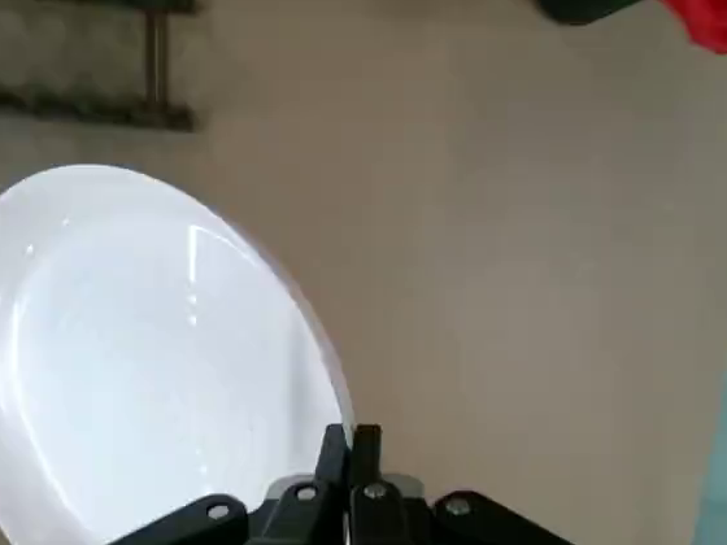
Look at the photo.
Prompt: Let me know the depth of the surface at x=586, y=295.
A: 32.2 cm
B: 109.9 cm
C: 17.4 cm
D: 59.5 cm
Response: D

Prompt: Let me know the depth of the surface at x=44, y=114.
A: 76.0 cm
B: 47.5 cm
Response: B

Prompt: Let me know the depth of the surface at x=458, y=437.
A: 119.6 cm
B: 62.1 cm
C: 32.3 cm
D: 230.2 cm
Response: B

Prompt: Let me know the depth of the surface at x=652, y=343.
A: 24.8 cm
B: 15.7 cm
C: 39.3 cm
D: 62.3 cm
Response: D

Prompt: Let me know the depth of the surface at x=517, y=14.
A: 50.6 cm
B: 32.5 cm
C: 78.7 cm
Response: A

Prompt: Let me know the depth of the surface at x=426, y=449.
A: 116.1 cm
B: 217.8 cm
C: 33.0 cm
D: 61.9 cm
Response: D

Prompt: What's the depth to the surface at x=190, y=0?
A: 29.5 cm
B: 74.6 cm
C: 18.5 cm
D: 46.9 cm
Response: D

